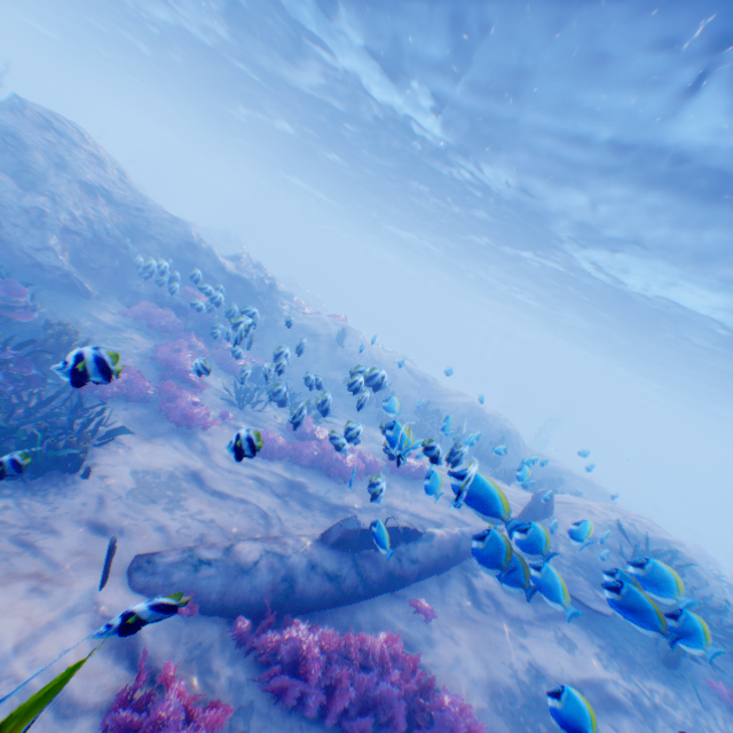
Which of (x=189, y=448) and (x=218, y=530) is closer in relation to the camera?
(x=218, y=530)

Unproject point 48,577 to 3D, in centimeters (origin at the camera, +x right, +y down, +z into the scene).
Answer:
(-410, 272, 472)

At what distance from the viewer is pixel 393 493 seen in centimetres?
1066

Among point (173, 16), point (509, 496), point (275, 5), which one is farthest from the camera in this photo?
point (173, 16)

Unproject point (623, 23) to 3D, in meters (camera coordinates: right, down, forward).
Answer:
(5.44, -7.25, 7.75)

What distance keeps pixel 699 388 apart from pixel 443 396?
30075mm

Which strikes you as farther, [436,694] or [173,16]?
[173,16]

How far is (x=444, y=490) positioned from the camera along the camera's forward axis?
11.3 metres

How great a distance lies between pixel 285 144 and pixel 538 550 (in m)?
33.0

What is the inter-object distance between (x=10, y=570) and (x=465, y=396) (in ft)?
60.0

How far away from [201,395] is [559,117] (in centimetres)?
1393

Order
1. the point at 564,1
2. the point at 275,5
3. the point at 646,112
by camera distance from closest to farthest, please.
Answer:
the point at 564,1
the point at 646,112
the point at 275,5

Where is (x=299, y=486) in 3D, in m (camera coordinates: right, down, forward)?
(-1.77, 3.16, 9.67)

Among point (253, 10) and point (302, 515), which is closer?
point (302, 515)

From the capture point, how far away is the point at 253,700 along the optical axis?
4.70m

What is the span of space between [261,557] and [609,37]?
42.3ft

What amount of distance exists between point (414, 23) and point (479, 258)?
21915mm

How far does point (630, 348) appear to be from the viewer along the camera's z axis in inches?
1308

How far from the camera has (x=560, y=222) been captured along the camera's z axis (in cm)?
1755

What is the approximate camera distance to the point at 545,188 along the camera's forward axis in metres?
15.4

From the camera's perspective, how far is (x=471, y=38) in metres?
10.1

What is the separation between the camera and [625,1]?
7.35m

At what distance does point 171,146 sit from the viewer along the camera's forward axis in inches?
2744
